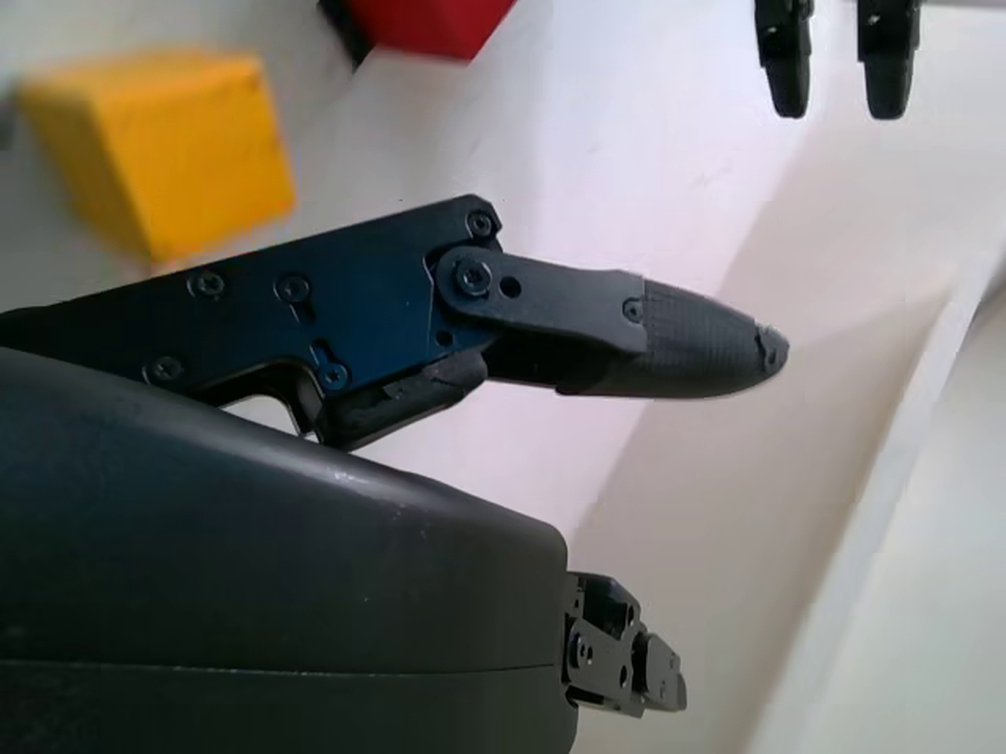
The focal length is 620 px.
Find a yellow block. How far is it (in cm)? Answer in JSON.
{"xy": [159, 145], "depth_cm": 16.1}
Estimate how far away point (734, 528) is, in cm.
80.4
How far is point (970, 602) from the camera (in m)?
0.74
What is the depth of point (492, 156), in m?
0.35
